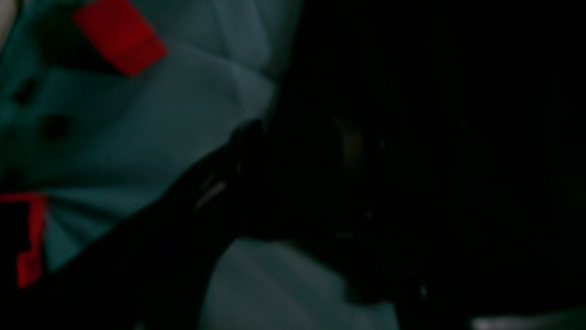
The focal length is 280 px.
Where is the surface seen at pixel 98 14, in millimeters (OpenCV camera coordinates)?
(-109, -84, 157)

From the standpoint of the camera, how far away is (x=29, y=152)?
171 mm

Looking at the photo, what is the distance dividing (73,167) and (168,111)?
0.216ft

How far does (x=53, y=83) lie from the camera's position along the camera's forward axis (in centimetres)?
17.6

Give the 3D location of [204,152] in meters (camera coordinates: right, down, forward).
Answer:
(-0.059, -0.008, 0.188)

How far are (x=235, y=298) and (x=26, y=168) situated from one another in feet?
0.498

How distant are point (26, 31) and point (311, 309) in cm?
26.1

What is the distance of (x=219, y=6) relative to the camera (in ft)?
0.634

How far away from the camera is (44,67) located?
17.5 centimetres

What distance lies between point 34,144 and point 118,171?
5.0 cm

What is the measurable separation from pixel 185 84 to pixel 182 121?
0.083 ft

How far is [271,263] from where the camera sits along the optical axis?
194 millimetres

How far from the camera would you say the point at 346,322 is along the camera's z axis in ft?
0.666

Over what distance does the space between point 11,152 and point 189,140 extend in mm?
101

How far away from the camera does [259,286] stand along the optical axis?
193 millimetres

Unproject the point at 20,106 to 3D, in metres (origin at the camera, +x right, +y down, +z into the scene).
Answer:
(-0.166, -0.036, 0.172)

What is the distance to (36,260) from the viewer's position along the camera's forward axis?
0.164m

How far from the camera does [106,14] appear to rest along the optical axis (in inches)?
6.21
